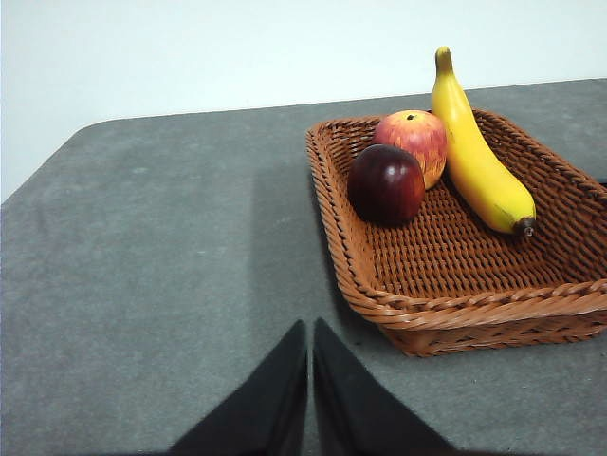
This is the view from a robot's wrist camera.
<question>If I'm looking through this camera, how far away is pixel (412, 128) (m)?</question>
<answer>Approximately 0.375 metres</answer>
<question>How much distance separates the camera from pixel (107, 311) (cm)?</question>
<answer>Approximately 30.9 centimetres</answer>
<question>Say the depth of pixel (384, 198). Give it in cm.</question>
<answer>Approximately 33.7 centimetres</answer>
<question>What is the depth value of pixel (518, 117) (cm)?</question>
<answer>Approximately 59.7 centimetres</answer>
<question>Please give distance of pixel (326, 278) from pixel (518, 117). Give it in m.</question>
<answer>Approximately 0.430 metres</answer>
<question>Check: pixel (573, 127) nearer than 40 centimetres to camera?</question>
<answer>No</answer>
